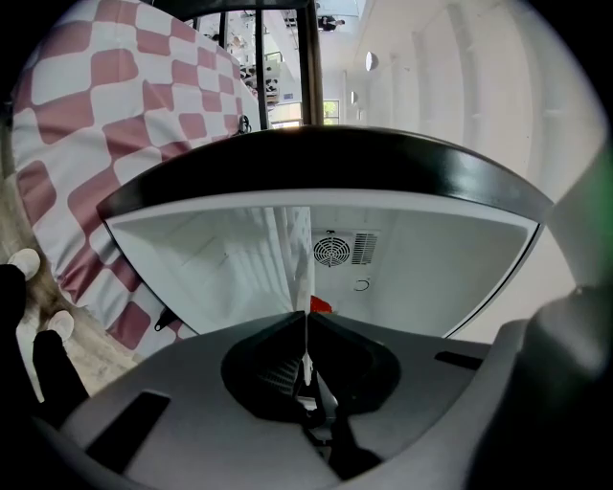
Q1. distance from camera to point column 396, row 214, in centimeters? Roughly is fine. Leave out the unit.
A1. 25

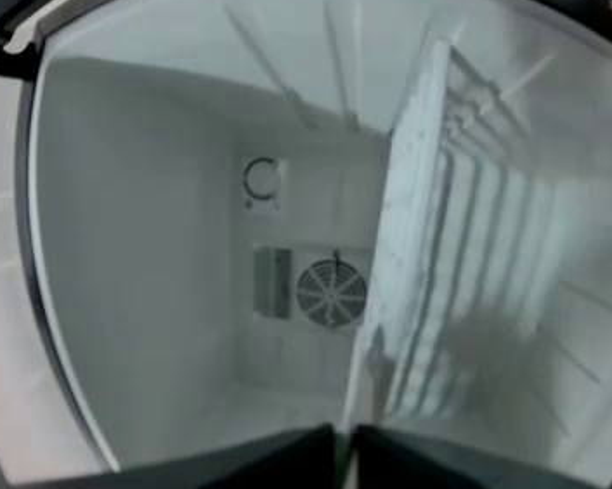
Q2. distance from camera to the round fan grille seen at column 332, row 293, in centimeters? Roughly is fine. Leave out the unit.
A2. 28

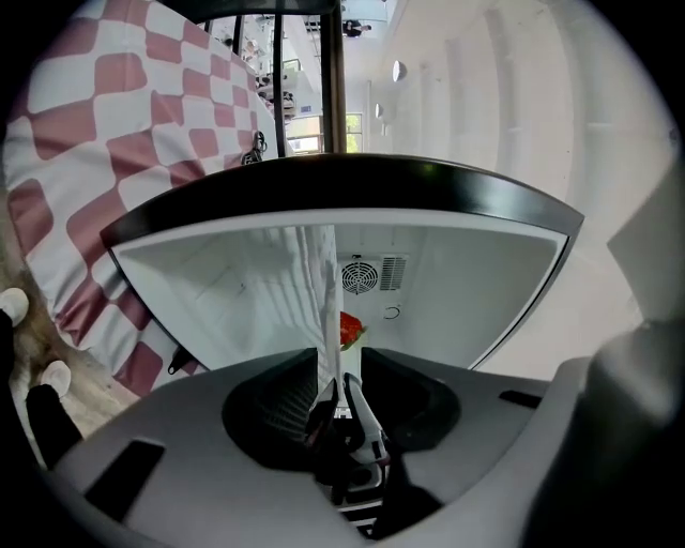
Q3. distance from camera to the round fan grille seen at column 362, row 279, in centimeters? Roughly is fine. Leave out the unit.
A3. 33

